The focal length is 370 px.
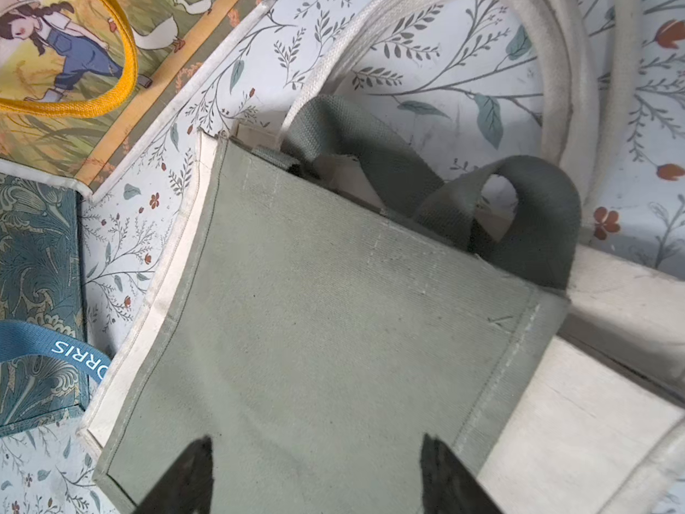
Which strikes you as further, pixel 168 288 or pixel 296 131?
pixel 168 288

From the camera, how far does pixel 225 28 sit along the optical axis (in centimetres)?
35.1

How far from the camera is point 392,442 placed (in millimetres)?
205

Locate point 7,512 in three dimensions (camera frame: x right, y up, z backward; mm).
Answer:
(-444, -315, -463)

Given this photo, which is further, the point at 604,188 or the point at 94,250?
the point at 94,250

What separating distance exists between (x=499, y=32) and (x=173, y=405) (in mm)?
354

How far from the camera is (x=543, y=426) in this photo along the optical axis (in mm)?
194

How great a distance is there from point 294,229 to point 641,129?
0.209 m

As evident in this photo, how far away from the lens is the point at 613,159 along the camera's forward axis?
0.223 m

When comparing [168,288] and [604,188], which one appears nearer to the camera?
[604,188]

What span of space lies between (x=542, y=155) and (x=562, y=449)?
0.148m

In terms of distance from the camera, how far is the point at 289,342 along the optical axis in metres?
0.239

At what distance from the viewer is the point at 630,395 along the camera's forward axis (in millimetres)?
178

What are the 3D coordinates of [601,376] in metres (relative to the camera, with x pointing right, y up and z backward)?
(0.121, -0.052, -0.183)

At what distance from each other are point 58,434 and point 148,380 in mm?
246

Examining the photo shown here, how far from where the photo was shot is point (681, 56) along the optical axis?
216 mm

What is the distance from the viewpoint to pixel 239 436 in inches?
10.03

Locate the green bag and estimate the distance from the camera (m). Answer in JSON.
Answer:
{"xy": [323, 325], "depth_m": 0.227}
